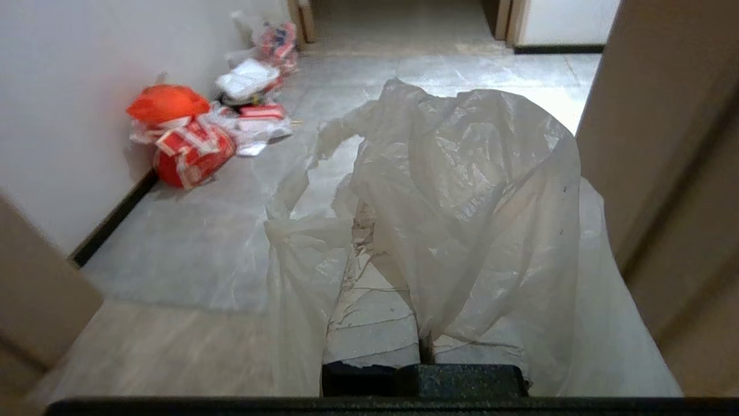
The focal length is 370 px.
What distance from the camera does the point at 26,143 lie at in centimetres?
89.3

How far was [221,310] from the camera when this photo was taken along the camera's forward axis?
899mm

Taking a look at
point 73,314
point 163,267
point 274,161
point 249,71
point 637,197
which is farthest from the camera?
point 249,71

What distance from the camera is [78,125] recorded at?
1020 mm

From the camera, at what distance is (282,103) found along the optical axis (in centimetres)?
167.1

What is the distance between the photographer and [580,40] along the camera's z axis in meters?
1.80

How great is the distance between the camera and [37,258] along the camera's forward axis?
2.532 feet

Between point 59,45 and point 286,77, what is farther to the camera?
point 286,77

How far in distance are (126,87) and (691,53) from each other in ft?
4.52

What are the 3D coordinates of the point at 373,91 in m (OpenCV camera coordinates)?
(0.014, -0.543, 1.701)

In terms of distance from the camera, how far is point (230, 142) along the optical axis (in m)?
1.35

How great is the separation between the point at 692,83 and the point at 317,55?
204.5cm

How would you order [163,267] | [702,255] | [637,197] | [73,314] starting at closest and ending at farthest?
[702,255] → [637,197] → [73,314] → [163,267]

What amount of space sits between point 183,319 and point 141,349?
0.10 m

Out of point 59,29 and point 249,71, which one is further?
point 249,71

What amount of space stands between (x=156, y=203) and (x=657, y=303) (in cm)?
131.6

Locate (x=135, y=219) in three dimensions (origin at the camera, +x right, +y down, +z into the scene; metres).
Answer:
(-0.740, 0.029, 1.169)

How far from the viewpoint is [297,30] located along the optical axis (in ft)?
6.79

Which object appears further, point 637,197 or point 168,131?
point 168,131

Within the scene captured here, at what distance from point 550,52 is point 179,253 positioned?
1.89 meters

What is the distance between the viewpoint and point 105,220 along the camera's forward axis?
1121 mm

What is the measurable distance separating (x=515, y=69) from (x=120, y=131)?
1639mm

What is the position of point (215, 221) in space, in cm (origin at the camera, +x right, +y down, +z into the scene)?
(-47.4, 3.2, 113.6)
